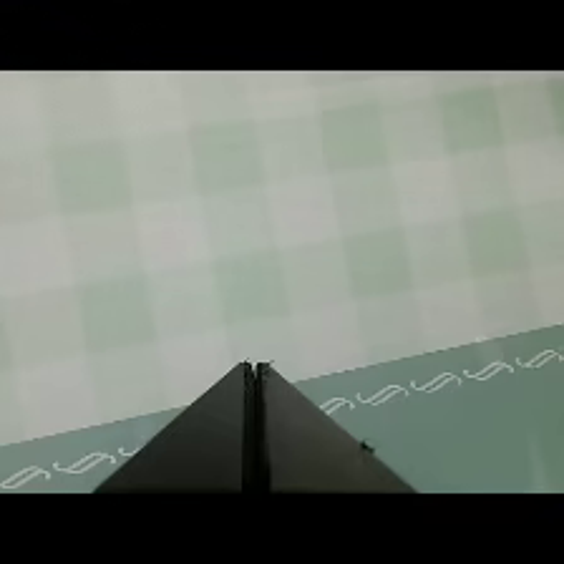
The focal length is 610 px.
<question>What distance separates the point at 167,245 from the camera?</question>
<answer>It's roughly 0.34 m from the lens.</answer>
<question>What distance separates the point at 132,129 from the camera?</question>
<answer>It's roughly 0.34 m from the lens.</answer>
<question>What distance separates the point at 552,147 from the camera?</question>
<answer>It's roughly 0.38 m from the lens.</answer>
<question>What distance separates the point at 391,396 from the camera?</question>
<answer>It's roughly 0.36 m from the lens.</answer>
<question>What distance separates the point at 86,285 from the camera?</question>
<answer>It's roughly 0.33 m from the lens.</answer>
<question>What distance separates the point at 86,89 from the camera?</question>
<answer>It's roughly 0.34 m from the lens.</answer>
